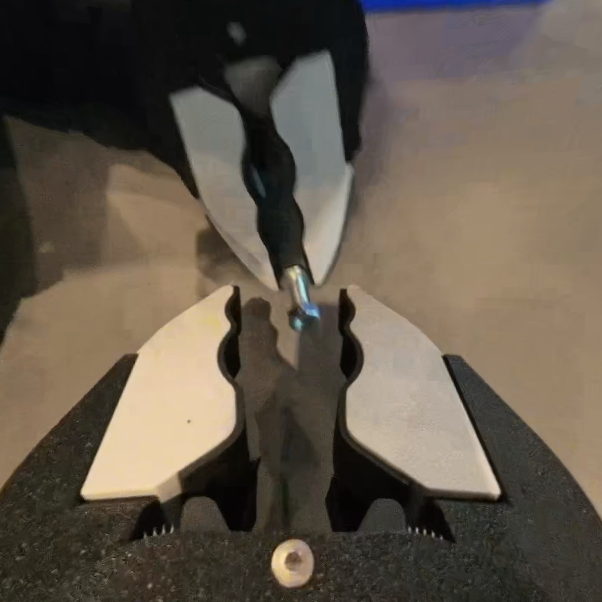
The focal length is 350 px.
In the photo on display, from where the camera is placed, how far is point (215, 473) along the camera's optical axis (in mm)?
65

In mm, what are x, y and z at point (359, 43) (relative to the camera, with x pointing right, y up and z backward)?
(22, 99, -144)

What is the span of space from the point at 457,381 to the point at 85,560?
7.9 cm

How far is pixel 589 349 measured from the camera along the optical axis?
18.2 cm

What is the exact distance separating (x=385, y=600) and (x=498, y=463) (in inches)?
1.36

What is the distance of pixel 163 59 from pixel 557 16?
1.099 feet

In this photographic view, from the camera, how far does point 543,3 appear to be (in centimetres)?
31.2

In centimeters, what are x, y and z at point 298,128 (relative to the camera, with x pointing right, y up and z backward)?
(-0.2, 7.2, -15.2)

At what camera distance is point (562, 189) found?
227 mm

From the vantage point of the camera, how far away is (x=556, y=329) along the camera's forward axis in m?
0.19

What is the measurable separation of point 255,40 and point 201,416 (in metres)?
0.14

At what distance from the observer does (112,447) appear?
6.6 centimetres

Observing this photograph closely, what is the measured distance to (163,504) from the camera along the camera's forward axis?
58mm

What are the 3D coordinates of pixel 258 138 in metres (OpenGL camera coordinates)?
(-0.024, 0.090, -0.202)

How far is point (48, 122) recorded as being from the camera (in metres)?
0.23

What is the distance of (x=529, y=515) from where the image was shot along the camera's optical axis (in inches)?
2.22

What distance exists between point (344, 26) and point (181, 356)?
13.8 centimetres

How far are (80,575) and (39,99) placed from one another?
27.9 centimetres
